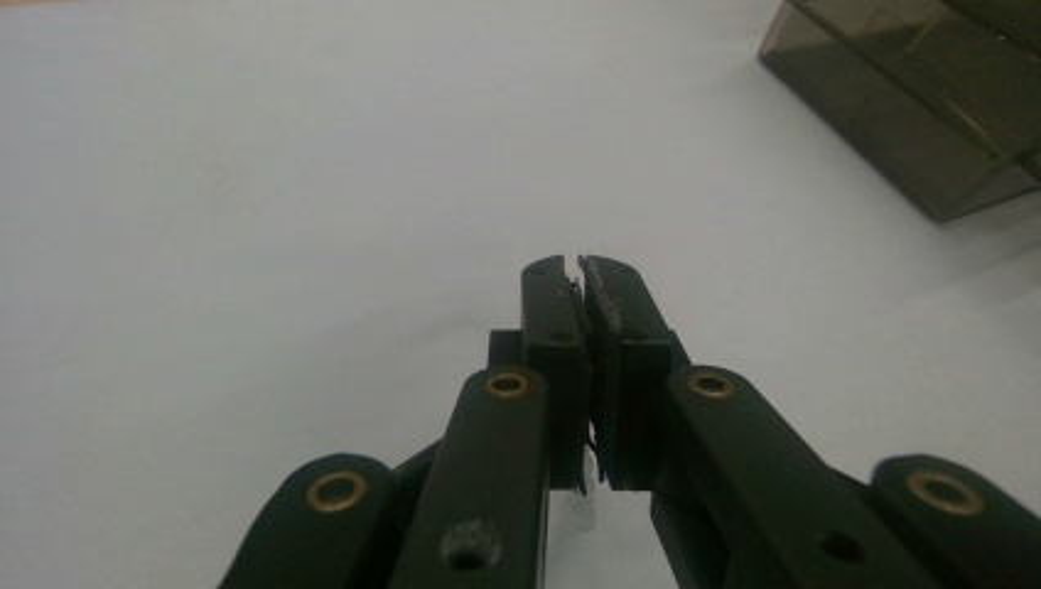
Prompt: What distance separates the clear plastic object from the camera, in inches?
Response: 8.7

